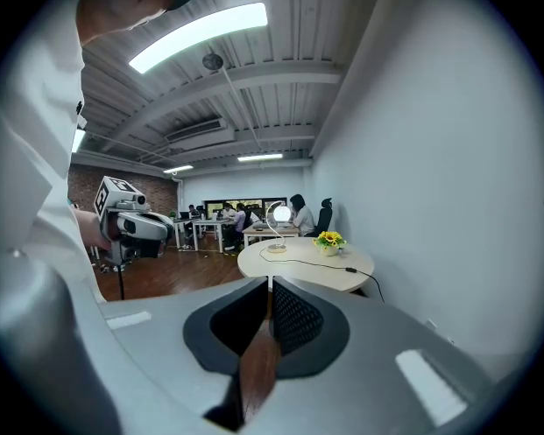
<question>What depth would a depth sensor at the camera report for the spot at pixel (x=194, y=200)? Answer in a sentence.</question>
<answer>The spot at pixel (x=194, y=200) sits 4.47 m from the camera.</answer>
<question>Where in the image do you see a lamp, and how far from the camera (in metres)?</question>
<answer>(x=279, y=213), 0.98 m</answer>
<question>Tell me how far into the scene the spot at pixel (x=257, y=164) sits, measured from the camera. Answer in a sentence.</question>
<answer>The camera sees the spot at pixel (x=257, y=164) at a depth of 3.91 m.</answer>
